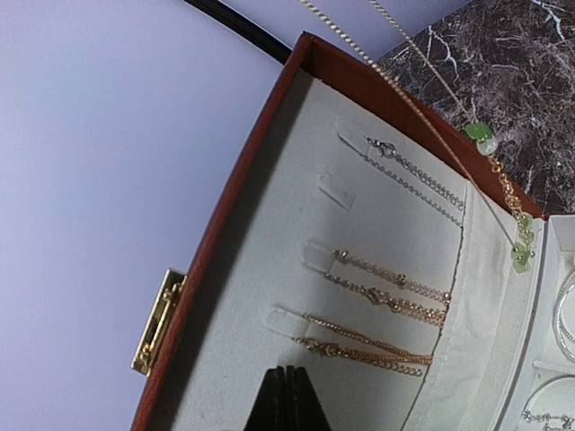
TCP lateral offset to the box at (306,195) - 0.007 m right
Cam view up-or-down from the gripper's centerline for the box - up
TCP approach distance the box - 0.042 m
